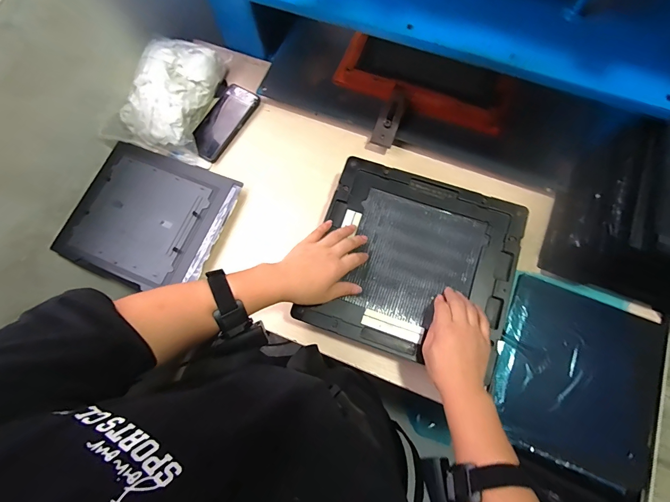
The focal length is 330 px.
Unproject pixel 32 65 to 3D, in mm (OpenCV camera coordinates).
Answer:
(-416, -255, 458)

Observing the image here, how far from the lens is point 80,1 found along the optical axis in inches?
18.83

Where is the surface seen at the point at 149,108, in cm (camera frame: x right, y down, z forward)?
(-31.8, -24.3, 57.0)

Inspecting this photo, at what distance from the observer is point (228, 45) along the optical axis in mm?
678

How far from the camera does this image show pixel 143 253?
0.548 metres

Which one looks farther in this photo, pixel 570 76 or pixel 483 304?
pixel 483 304

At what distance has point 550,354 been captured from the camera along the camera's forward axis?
511 millimetres

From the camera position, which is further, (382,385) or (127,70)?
(382,385)

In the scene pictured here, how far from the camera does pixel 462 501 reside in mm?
340

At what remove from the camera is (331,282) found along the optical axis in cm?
43.9

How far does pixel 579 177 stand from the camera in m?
0.530

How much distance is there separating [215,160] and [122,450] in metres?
0.523

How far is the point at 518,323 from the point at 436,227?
202 millimetres

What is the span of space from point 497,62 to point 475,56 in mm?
28

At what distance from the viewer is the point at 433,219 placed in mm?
515

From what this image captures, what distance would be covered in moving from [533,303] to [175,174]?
0.641 m

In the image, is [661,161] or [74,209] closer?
[661,161]

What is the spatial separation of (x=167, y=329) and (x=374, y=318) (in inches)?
10.56

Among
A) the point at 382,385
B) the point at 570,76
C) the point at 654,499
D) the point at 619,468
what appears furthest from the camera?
the point at 382,385

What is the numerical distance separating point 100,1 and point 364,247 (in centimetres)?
54.1

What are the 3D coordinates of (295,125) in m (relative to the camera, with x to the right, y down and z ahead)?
(-0.075, -0.240, 0.639)

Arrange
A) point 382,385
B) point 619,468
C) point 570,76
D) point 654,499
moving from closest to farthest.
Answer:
1. point 570,76
2. point 619,468
3. point 654,499
4. point 382,385

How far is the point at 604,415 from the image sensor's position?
483 mm
